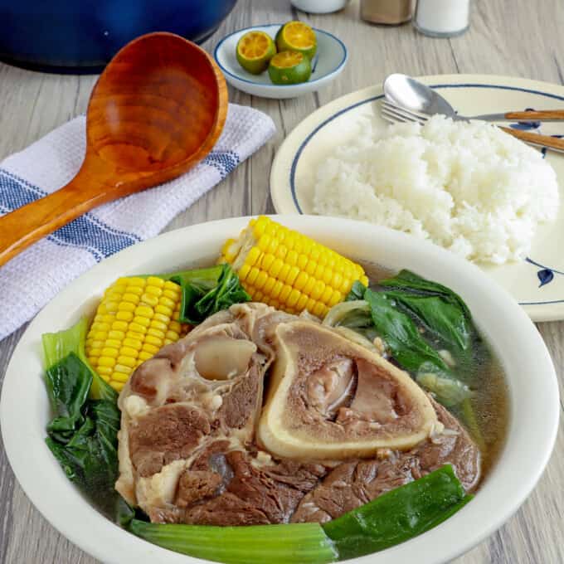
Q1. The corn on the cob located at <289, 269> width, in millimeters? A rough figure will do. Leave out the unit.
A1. 39

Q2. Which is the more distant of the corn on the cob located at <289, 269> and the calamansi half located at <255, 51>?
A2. calamansi half

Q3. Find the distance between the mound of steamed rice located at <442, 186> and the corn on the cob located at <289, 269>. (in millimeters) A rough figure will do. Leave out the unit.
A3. 158

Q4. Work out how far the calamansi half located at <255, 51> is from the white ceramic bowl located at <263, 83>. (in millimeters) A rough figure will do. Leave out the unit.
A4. 23

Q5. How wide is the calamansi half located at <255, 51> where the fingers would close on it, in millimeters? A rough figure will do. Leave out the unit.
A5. 26

